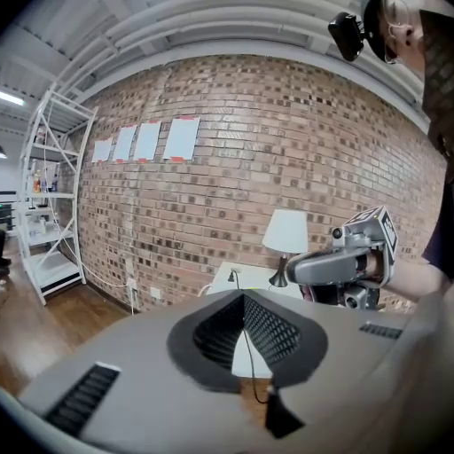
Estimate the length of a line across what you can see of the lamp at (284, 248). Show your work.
Physical size: about 15.4 cm
Edges: (270, 248), (307, 248)
Apparent size = 307 - 270 = 37 px
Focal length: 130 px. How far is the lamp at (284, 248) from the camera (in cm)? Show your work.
Depth = focal length * physical size / apparent size = 130 * 15.4 / 37 = 54.1 cm
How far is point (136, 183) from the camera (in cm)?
78.8
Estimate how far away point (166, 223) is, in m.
0.799
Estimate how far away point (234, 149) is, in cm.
72.6
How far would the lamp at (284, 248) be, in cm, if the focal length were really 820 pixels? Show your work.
Depth = focal length * physical size / apparent size = 820 * 15.4 / 37 = 341.3 cm
